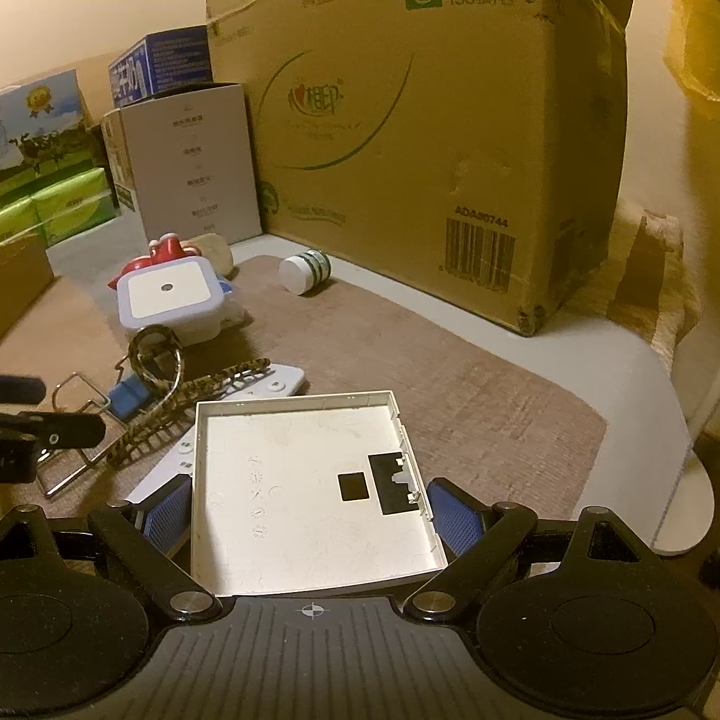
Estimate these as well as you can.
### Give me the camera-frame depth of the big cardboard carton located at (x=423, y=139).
24.0 centimeters.

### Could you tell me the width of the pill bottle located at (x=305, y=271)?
4.2 centimeters.

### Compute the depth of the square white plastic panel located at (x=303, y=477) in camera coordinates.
14.4 centimeters.

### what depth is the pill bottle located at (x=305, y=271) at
31.3 centimeters.

